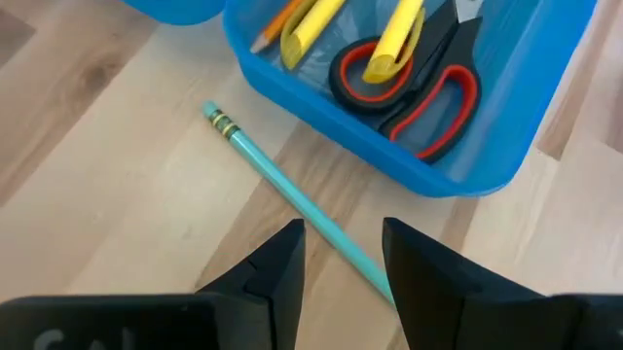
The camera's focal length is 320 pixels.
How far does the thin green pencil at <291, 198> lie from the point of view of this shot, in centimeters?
15.4
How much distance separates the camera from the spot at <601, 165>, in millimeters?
185
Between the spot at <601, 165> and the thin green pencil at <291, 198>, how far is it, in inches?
7.3
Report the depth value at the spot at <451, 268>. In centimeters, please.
6.9
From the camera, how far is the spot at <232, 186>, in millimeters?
156
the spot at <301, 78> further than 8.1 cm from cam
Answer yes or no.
yes
